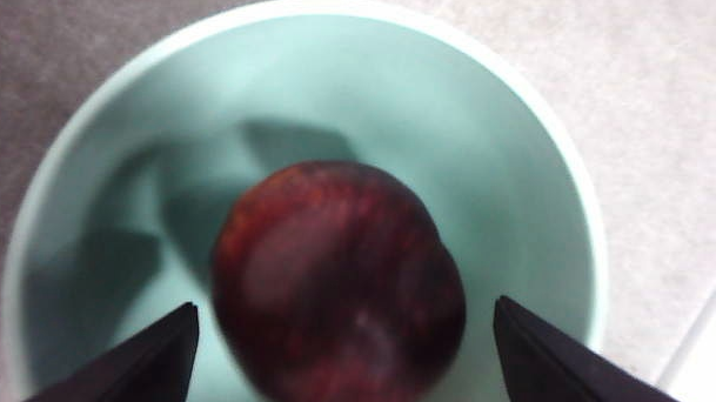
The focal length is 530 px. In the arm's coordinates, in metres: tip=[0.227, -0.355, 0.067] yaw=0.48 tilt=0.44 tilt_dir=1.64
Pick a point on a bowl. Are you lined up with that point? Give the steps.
Bowl: at (318, 9)
Going straight down, the gripper lands at: (353, 314)
Offset right in the picture ~ -0.010 m
Offset up in the picture ~ 0.064 m
Picture right, in the arm's axes = (cos(yaw), sin(yaw)) = (cos(0.48), sin(0.48)) = (0.887, 0.462)
Picture up, in the arm's axes = (-sin(yaw), cos(yaw)) = (-0.462, 0.887)
Move = offset right * picture right + offset up * picture up = -0.010 * (0.887, 0.462) + 0.064 * (-0.462, 0.887) = (-0.038, 0.052) m
New position = tip + move = (0.227, -0.355) + (-0.038, 0.052) = (0.189, -0.303) m
Distance to move = sqrt((-0.038)**2 + 0.052**2) = 0.064 m
Lined up (within 0.02 m)? 0.064 >= 0.02, so no
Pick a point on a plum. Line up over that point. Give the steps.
Plum: at (336, 303)
Going straight down, the gripper lands at: (353, 314)
Offset right in the picture ~ -0.007 m
Offset up in the picture ~ 0.006 m
Picture right, in the arm's axes = (cos(yaw), sin(yaw)) = (cos(0.48), sin(0.48)) = (0.887, 0.462)
Picture up, in the arm's axes = (-sin(yaw), cos(yaw)) = (-0.462, 0.887)
Move = offset right * picture right + offset up * picture up = -0.007 * (0.887, 0.462) + 0.006 * (-0.462, 0.887) = (-0.009, 0.002) m
New position = tip + move = (0.227, -0.355) + (-0.009, 0.002) = (0.218, -0.353) m
Distance to move = sqrt((-0.009)**2 + 0.002**2) = 0.009 m
Lined up before the move (within 0.02 m)? 0.009 < 0.02, so yes
